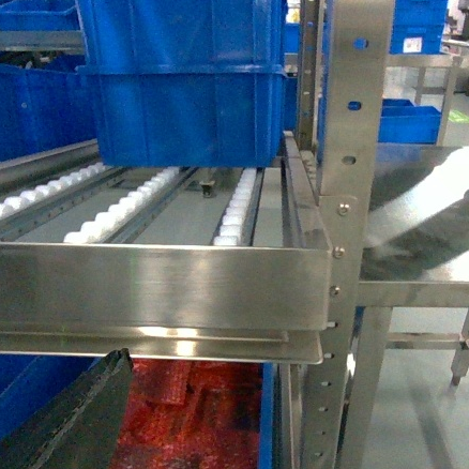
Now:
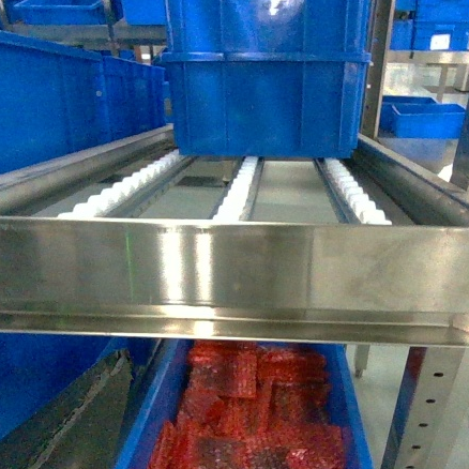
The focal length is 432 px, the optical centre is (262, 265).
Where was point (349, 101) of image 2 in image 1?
[263, 111]
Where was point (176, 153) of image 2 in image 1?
[99, 165]
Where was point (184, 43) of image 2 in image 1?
[99, 56]
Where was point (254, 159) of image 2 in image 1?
[173, 169]
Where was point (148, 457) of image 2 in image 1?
hidden
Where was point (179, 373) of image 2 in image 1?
hidden
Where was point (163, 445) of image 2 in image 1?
hidden
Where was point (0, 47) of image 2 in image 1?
out of view
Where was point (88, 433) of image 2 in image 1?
on the gripper
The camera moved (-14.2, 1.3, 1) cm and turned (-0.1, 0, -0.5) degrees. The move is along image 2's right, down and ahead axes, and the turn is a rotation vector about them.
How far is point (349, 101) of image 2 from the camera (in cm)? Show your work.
Match in image 1: (263, 111)
Lens distortion: small
Corrected for the turn = (263, 111) rotated by (0.1, 0, 0.5) degrees = (264, 110)
Shift in x = 264 − 349 = -85 px
Pixels from centre = 264 − 262 = 2 px
Depth = (focal length × move right − pixels from centre × move ahead) ÷ shift = (432 × (-14.2) − 2 × 1) ÷ (-85) = (-6134.4 − 2) ÷ (-85) = -6136.4 ÷ (-85) = 72.2 cm
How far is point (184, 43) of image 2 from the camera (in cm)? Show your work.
Match in image 1: (99, 56)
Lens distortion: small
Corrected for the turn = (99, 56) rotated by (0.1, 0, 0.5) degrees = (101, 54)
Shift in x = 101 − 184 = -83 px
Pixels from centre = 101 − 262 = -161 px
Depth = (focal length × move right − pixels from centre × move ahead) ÷ shift = (432 × (-14.2) − (-161) × 1) ÷ (-83) = (-6134.4 − (-161)) ÷ (-83) = -5973.4 ÷ (-83) = 72.0 cm
